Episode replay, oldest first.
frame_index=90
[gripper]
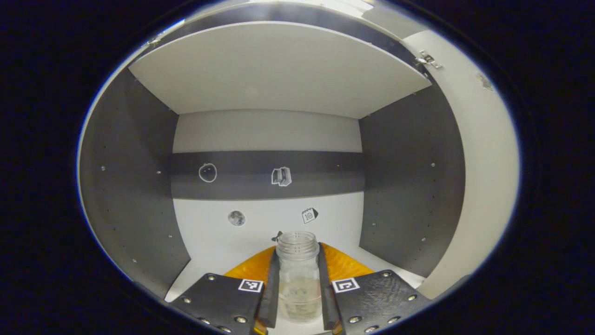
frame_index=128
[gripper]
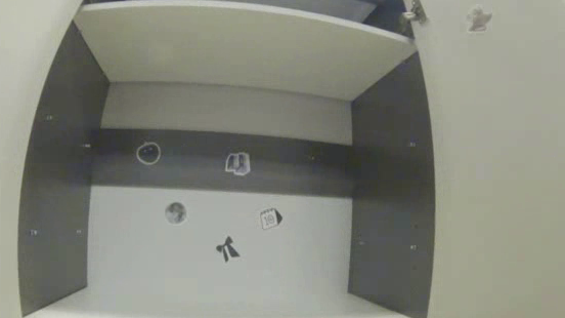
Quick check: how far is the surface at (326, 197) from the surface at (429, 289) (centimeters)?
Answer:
Roughly 33.2 cm.
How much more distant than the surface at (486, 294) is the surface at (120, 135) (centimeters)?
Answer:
Roughly 32.7 cm.
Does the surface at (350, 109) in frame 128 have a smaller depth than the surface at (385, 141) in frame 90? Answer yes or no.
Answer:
No.
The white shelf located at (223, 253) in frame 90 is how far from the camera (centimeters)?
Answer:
Roughly 29.0 cm.
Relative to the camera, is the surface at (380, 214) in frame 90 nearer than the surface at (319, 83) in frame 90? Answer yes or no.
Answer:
No.
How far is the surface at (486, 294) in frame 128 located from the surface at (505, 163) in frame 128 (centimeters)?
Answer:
Roughly 14.9 cm.
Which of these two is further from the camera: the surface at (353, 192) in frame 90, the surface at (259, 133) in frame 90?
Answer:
The surface at (353, 192) in frame 90.
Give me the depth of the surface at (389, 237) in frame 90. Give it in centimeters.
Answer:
Roughly 27.6 cm.
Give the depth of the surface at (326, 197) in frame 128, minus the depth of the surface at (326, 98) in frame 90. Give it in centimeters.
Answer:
37.2 cm.
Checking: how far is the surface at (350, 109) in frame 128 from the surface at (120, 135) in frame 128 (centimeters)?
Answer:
Roughly 48.7 cm.
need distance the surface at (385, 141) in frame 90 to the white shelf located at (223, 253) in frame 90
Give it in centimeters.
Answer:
Roughly 51.7 cm.
